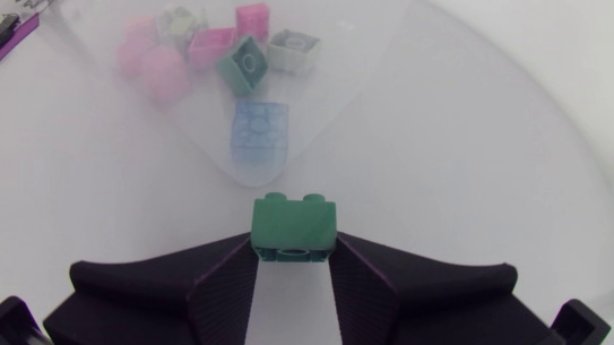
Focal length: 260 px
(1) Distance between pixel 513,235 and the green duplo brick at 294,222 please
[A] 761 millimetres
[B] 376 millimetres
[C] 92 millimetres
[D] 186 millimetres
Solution: [D] 186 millimetres
(2) Distance between pixel 253,229 and pixel 212,147 please
[A] 45 millimetres
[B] 153 millimetres
[C] 284 millimetres
[D] 83 millimetres
Solution: [D] 83 millimetres
(3) Distance between pixel 359,104 and pixel 495,146 please
[A] 239 millimetres
[B] 146 millimetres
Solution: [B] 146 millimetres
